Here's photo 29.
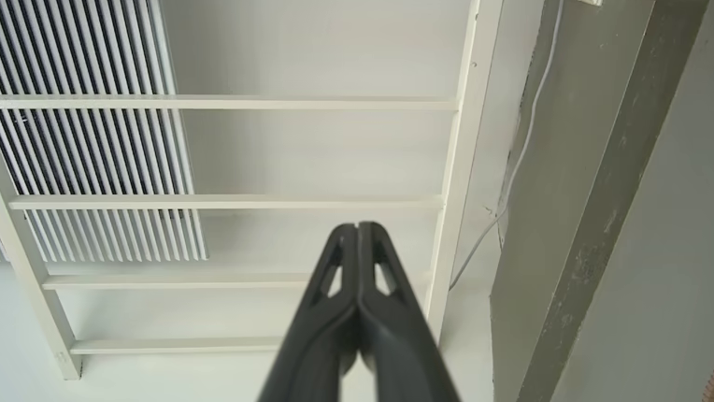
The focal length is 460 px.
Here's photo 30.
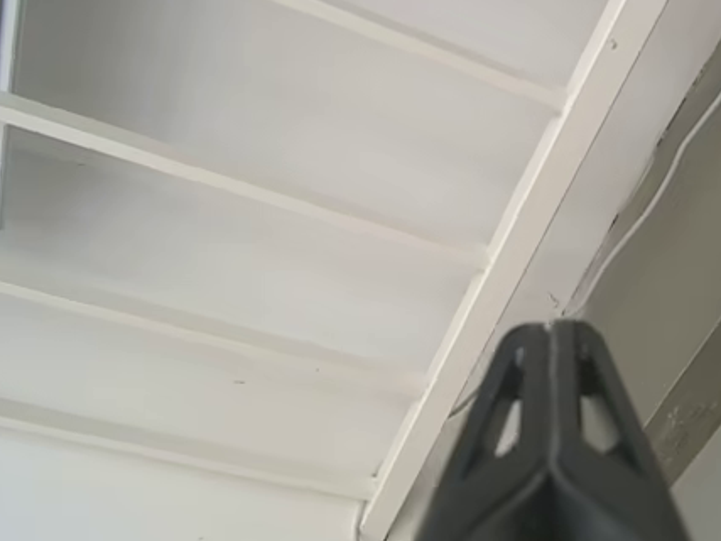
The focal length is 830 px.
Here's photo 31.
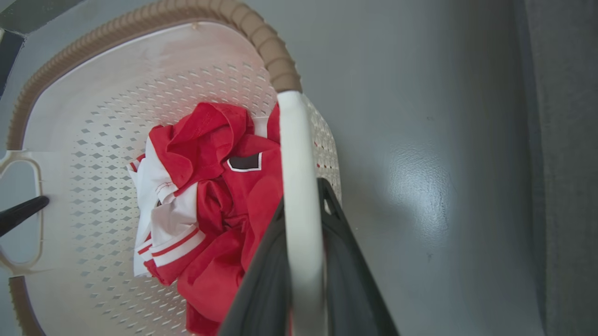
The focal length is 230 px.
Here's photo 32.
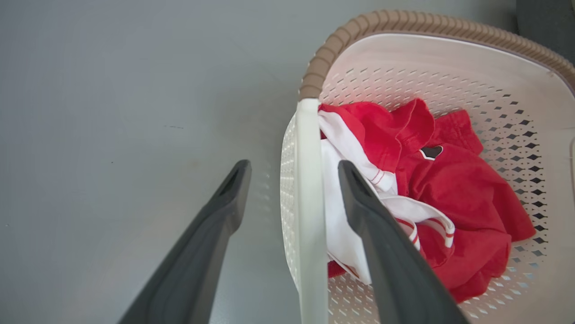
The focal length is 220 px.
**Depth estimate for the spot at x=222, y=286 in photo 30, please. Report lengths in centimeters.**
114.6 cm.

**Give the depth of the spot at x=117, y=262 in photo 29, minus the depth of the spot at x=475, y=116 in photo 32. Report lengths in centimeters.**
81.1 cm.

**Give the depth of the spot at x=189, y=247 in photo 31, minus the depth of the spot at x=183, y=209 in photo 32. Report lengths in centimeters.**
-5.9 cm.

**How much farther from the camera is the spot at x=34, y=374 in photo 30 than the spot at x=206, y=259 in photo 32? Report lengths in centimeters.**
98.4 cm.

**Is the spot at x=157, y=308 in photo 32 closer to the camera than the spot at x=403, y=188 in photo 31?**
Yes.

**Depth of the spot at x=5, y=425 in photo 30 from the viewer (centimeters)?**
101.0 cm.

